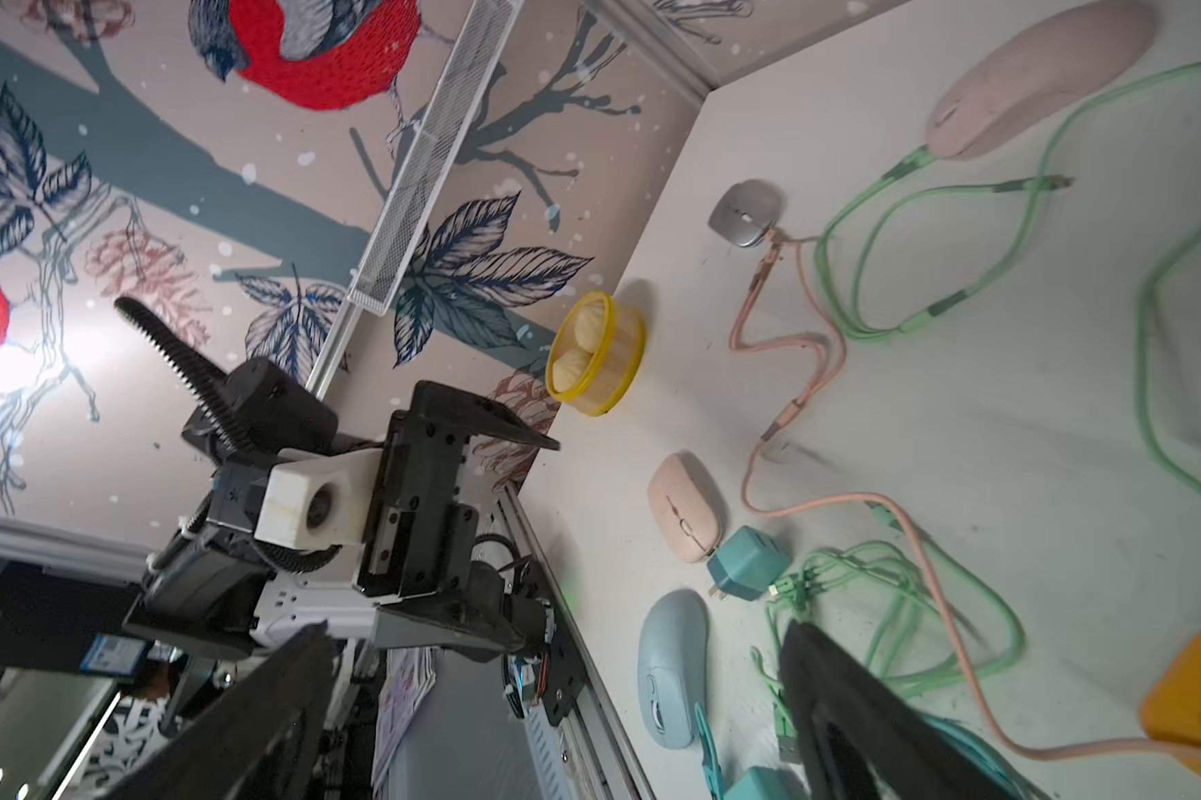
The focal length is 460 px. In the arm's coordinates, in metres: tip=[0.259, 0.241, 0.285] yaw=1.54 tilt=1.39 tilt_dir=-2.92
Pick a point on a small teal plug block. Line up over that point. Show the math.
Small teal plug block: pixel (744, 561)
Where the gripper would land: (1062, 785)
Error right in the picture ≈ -0.101 m
Error up in the picture ≈ 0.127 m
Picture right, in the arm's axes = (cos(yaw), sin(yaw)) = (cos(1.54), sin(1.54)) = (0.031, 1.000)
Picture up, in the arm's axes = (-sin(yaw), cos(yaw)) = (-1.000, 0.031)
Move = error right × picture right + error up × picture up = -0.101 × (0.031, 1.000) + 0.127 × (-1.000, 0.031) = (-0.130, -0.097) m
New position = tip + move = (0.259, 0.241) + (-0.130, -0.097) = (0.129, 0.144) m
Length of the move = √((-0.130)² + (-0.097)²) = 0.162 m
Lined up before the move (within 0.02 m)? 0.162 ≥ 0.02, so no
